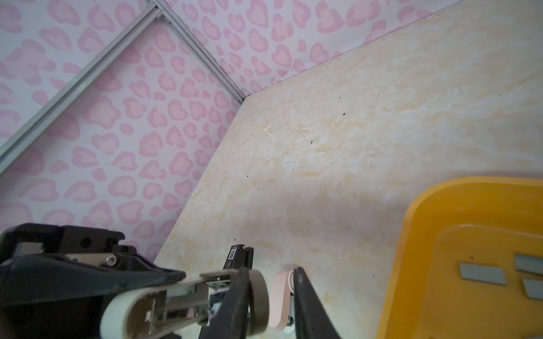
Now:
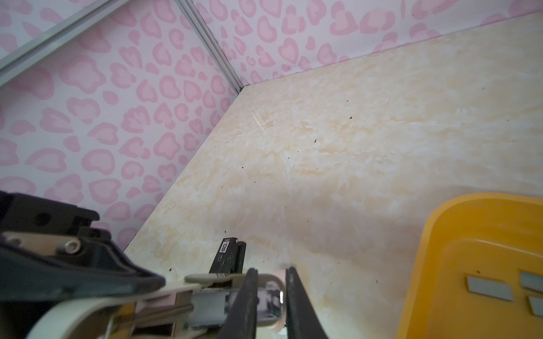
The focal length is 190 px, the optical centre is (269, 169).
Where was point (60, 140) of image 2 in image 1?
[89, 173]
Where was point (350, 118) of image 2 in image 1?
[344, 114]
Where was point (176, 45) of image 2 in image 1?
[178, 71]
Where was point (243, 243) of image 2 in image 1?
[251, 249]
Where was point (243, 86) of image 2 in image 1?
[244, 96]
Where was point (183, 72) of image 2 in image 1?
[188, 94]
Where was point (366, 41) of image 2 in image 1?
[355, 33]
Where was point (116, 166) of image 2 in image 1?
[138, 189]
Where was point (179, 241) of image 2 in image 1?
[196, 252]
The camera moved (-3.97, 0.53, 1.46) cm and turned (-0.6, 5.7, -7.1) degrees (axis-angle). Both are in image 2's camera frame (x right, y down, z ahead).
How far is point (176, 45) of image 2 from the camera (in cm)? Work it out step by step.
Same point in image 1: (178, 71)
Lens distortion: small, but non-square pixels can throw off triangulation
Depth ≈ 65.2 cm
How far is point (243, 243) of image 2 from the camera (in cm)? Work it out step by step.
Same point in image 1: (251, 249)
Lens distortion: small, but non-square pixels can throw off triangulation
Depth ≈ 33.3 cm
